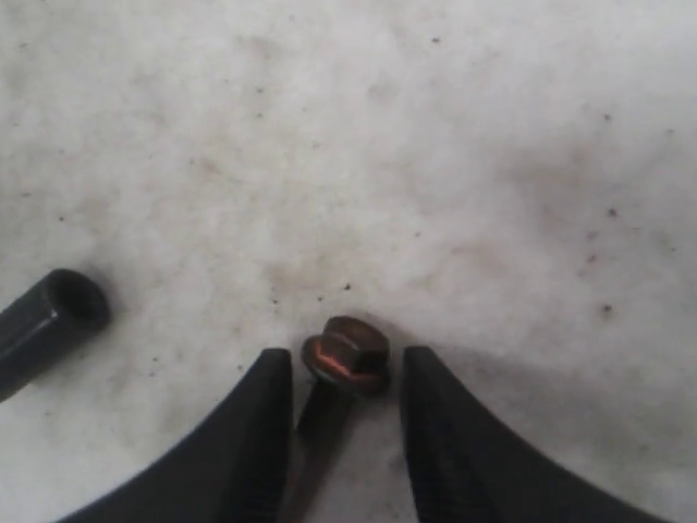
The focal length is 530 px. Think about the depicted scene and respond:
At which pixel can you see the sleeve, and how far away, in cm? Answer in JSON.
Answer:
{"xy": [44, 320], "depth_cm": 12.1}

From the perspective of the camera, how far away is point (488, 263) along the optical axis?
0.382ft

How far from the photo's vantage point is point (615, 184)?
0.11 meters

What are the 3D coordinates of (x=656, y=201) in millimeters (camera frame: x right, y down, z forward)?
(62, -7, 109)

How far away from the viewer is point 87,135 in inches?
5.15

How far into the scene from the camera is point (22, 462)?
144 millimetres

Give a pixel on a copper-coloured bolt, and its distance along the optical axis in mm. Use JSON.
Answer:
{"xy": [346, 355], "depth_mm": 112}

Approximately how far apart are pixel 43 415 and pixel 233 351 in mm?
57

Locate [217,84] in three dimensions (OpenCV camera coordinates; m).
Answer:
(-0.030, -0.035, 0.124)

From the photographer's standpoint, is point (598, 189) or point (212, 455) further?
point (598, 189)

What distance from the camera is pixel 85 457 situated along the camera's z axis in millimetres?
140

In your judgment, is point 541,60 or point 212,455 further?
point 541,60

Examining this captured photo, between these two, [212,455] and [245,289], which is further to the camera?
[245,289]

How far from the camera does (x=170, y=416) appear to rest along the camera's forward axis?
0.441 ft

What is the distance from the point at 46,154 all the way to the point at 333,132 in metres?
0.07

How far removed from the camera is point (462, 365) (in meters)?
0.12

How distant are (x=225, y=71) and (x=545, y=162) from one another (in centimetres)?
7.4

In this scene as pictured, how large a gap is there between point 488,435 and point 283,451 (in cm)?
4.2

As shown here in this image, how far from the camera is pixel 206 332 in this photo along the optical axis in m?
0.13
